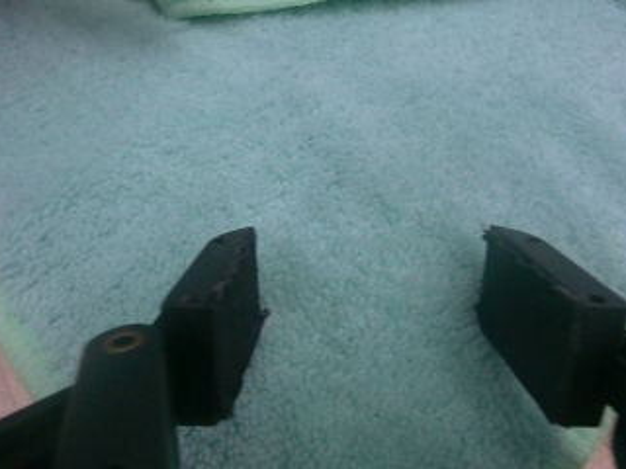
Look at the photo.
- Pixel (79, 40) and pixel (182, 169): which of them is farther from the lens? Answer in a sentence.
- Between pixel (79, 40) and pixel (182, 169), the object deeper in the scene is pixel (79, 40).
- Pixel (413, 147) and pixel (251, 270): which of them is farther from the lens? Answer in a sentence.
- Between pixel (413, 147) and pixel (251, 270), the object deeper in the scene is pixel (413, 147).
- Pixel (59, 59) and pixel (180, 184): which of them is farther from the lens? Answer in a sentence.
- Between pixel (59, 59) and pixel (180, 184), the object deeper in the scene is pixel (59, 59).
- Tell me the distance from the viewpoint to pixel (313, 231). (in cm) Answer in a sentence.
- The distance between the camera and pixel (313, 231) comes out to 11.9 cm.
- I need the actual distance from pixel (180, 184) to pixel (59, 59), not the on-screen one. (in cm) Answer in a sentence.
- Between pixel (180, 184) and pixel (59, 59), the distance is 7.8 cm.
